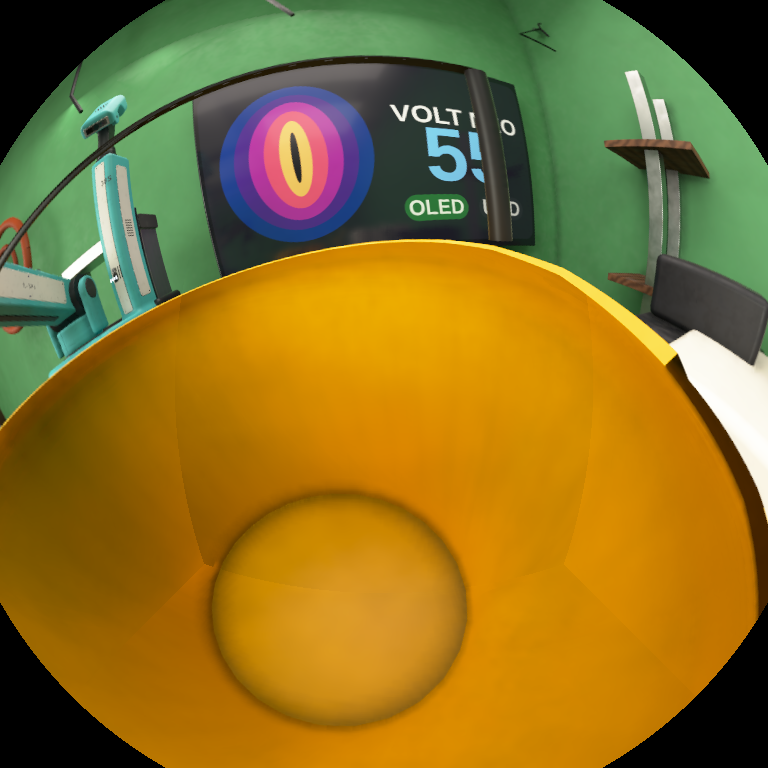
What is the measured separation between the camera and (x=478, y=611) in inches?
6.70

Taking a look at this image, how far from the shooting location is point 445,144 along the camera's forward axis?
771 millimetres

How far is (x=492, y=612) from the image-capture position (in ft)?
0.412

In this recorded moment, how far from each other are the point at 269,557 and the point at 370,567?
151 mm

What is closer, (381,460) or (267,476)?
(381,460)

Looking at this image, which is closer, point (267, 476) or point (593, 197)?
point (267, 476)

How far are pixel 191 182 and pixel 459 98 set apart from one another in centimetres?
120.5

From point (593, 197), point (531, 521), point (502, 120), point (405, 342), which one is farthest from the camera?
point (593, 197)

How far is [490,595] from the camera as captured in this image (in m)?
0.145

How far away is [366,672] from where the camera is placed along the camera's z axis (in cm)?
16.8

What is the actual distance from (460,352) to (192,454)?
0.323 metres

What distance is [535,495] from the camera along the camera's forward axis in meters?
0.098

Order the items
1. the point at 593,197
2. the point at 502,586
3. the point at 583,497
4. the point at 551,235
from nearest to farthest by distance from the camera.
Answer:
the point at 583,497, the point at 502,586, the point at 593,197, the point at 551,235

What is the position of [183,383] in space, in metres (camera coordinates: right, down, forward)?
(-0.225, -0.001, 0.241)

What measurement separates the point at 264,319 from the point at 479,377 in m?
0.214

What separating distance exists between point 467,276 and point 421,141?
44.44 inches

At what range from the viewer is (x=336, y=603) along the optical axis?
0.248 metres

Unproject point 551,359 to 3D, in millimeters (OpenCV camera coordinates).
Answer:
(60, -9, 83)

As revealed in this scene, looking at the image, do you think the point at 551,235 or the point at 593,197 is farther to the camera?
the point at 551,235

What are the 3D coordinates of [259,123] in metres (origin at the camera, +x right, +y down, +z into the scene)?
(-0.464, -0.971, 0.569)

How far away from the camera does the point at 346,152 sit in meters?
0.728

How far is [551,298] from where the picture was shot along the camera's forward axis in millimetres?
66

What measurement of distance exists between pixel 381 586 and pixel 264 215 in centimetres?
111.0
